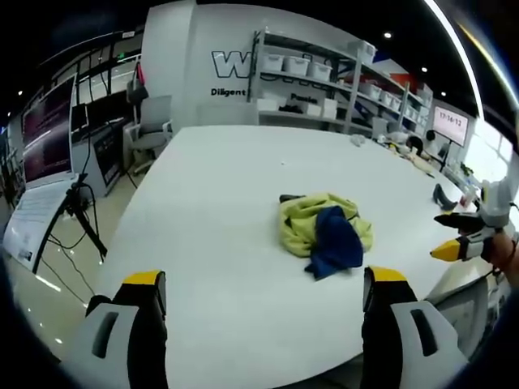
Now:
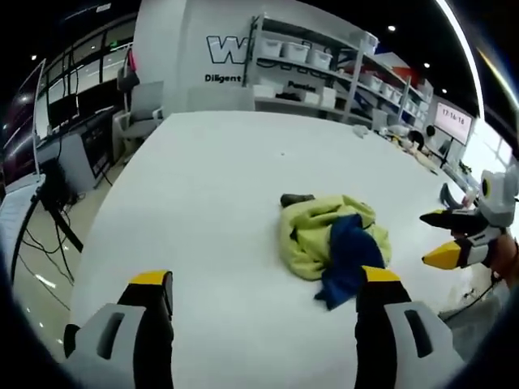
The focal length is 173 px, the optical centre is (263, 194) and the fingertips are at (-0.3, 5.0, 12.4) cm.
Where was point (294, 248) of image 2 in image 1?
[289, 231]
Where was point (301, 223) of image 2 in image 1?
[293, 213]
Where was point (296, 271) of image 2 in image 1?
[290, 249]
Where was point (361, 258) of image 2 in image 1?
[342, 242]
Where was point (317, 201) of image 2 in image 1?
[306, 197]
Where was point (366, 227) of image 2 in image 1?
[349, 218]
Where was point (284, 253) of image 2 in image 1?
[280, 236]
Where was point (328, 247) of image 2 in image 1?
[315, 231]
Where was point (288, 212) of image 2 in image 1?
[283, 206]
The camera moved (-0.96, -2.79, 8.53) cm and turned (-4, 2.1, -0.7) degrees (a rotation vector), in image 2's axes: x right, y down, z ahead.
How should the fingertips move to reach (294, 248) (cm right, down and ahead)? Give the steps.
Same point in image 1: (289, 231)
Lens distortion: small
Without the rotation = (289, 231) rotated by (4, -2.1, 0.7) degrees = (282, 219)
Shift in y = 219 − 248 = -29 px
Pixels from centre = 219 − 194 = 25 px
Depth = (focal length × move down − pixels from centre × move ahead) / shift = (173 × (-2.79) − 25 × 8.53) / (-29) = (-482.67 − 213.25) / (-29) = -695.92 / (-29) = 24.0 cm
Right of the camera ≈ 4.6 cm
Down from the camera ≈ 7.8 cm
Offset = (right, down, depth) − fingertips = (4.6, 7.8, 24.0) − (-0.3, 5.0, 12.4) = (4.9, 2.8, 11.6) cm
If I closed now, would that point be between the fingertips? no
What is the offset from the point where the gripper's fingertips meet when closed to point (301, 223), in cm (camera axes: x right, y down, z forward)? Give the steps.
Same point in image 1: (293, 213)
Lens distortion: small
Without the rotation = (293, 213) rotated by (4, -2.1, 0.7) degrees = (286, 201)
Shift in y = 201 − 223 = -22 px
Pixels from centre = 201 − 194 = 7 px
Depth = (focal length × move down − pixels from centre × move ahead) / shift = (173 × (-2.79) − 7 × 8.53) / (-22) = (-482.67 − 59.71) / (-22) = -542.38 / (-22) = 24.7 cm
Right of the camera ≈ 5.6 cm
Down from the camera ≈ 4.2 cm
Offset = (right, down, depth) − fingertips = (5.6, 4.2, 24.7) − (-0.3, 5.0, 12.4) = (5.9, -0.8, 12.3) cm
If I closed now, would that point be between the fingertips? no
